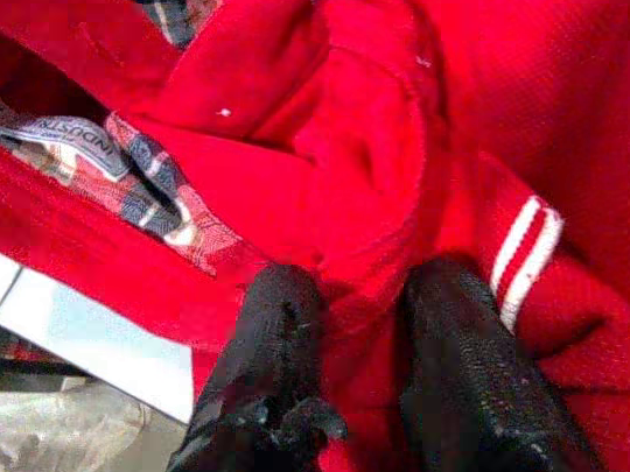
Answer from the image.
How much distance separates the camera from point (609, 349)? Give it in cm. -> The depth is 6.4 centimeters.
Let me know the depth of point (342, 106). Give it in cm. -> I'd estimate 9.9 centimeters.
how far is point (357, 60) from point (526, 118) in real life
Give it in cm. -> They're about 3.4 centimeters apart.
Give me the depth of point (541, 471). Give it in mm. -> Roughly 53 millimeters from the viewpoint.
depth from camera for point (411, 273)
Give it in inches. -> Approximately 3.5 inches.
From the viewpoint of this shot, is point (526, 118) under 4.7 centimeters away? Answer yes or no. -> no
